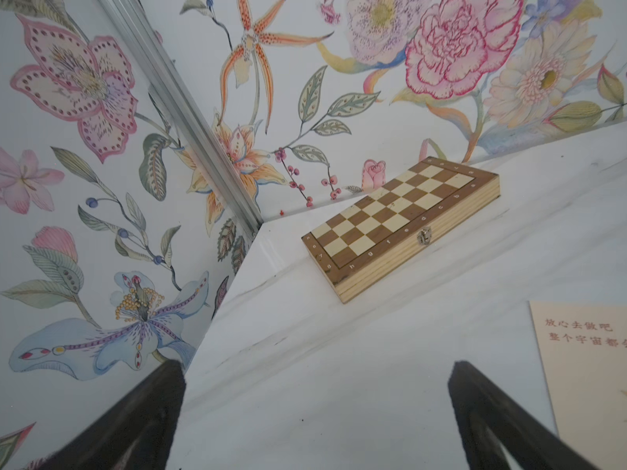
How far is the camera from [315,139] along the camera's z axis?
1.580 ft

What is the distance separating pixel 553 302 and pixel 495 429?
204mm

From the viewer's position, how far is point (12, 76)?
303mm

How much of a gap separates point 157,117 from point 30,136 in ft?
0.592

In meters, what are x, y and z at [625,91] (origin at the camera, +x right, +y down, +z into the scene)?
(0.448, -0.193, 0.354)

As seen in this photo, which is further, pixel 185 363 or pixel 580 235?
pixel 185 363

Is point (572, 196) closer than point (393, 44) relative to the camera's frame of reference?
Yes

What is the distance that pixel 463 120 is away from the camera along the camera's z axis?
0.417m

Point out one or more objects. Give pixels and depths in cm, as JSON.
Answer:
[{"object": "checkered wooden chessboard box", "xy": [400, 219], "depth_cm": 32.3}]

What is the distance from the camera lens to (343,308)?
29.8 cm

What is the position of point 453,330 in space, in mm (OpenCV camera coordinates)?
(124, 79, 229)

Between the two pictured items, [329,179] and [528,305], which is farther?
[329,179]

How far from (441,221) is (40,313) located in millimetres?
442

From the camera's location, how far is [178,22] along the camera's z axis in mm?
420

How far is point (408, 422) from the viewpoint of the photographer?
0.640 feet

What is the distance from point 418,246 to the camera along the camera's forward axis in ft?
1.005

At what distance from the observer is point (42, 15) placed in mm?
338

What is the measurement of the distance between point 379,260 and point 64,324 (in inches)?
13.79
